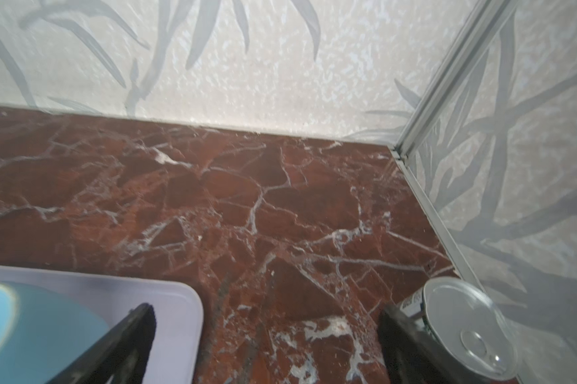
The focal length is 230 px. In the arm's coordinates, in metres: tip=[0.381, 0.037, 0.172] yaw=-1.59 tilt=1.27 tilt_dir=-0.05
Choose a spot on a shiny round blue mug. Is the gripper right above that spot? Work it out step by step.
Shiny round blue mug: pixel (21, 330)
Where the gripper would land: (246, 380)
Gap right in the picture ≈ -0.133 m
Gap up in the picture ≈ 0.008 m
Picture right, in the arm's axes = (cos(yaw), sin(yaw)) = (cos(-1.59), sin(-1.59)) = (-0.019, -1.000)
Picture up, in the arm's axes = (-sin(yaw), cos(yaw)) = (1.000, -0.019)
Move = gap right × picture right + gap up × picture up = -0.133 × (-0.019, -1.000) + 0.008 × (1.000, -0.019) = (0.011, 0.133) m
Target = tip + move = (0.381, 0.037) + (0.011, 0.133) = (0.392, 0.170) m
Length of the move = √(0.011² + 0.133²) = 0.133 m
Lined up (within 0.02 m)? 0.133 ≥ 0.02, so no
